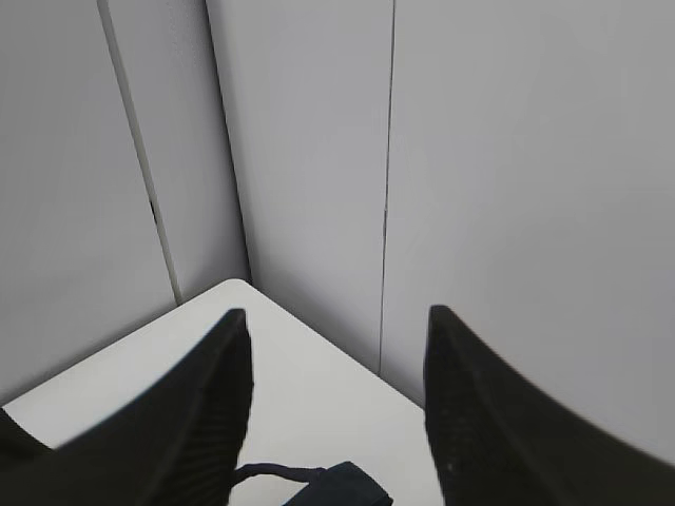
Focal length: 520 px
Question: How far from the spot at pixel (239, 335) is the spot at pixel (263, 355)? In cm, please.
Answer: 75.2

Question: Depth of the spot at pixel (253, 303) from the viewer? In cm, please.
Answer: 92.8

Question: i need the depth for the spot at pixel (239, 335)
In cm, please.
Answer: 10.2

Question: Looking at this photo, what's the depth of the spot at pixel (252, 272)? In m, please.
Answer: 1.067

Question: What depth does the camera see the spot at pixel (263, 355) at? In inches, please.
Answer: 32.5

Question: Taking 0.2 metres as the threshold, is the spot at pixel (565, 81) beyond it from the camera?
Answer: Yep.

